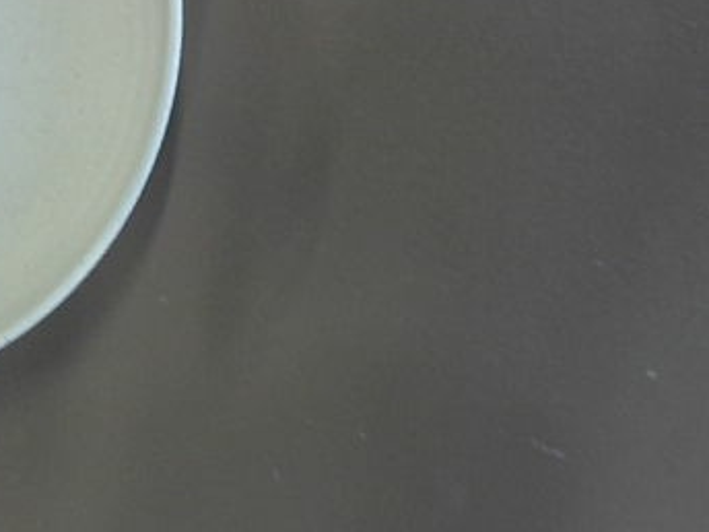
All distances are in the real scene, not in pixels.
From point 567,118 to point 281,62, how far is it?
0.255 feet

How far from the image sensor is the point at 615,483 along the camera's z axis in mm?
260

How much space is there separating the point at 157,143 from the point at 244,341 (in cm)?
6.1

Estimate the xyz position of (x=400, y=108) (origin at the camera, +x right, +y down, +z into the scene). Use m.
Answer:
(0.012, -0.043, 0.260)

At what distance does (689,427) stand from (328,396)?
0.303 feet

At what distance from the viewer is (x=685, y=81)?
0.26 metres

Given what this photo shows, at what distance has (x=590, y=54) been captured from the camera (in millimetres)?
256

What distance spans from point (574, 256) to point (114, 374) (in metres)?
0.13

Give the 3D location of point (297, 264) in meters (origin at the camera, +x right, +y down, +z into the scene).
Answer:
(-0.016, 0.000, 0.264)

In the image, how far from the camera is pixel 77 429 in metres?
0.27

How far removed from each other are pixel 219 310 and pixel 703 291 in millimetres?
127

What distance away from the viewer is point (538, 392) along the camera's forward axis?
0.855 feet

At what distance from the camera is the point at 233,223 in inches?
10.44

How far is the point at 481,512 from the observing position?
0.26 meters

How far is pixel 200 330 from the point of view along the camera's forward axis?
267 millimetres

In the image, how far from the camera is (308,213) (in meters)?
0.26

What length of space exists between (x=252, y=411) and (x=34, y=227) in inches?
3.25

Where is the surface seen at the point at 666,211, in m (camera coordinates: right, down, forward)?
(0.079, -0.014, 0.256)
